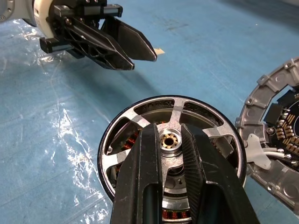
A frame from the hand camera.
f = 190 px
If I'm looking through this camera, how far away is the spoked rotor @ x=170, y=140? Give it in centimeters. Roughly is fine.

10 cm

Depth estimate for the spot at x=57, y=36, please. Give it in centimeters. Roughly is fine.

18 cm

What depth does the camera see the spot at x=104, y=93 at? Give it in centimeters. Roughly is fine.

21 cm

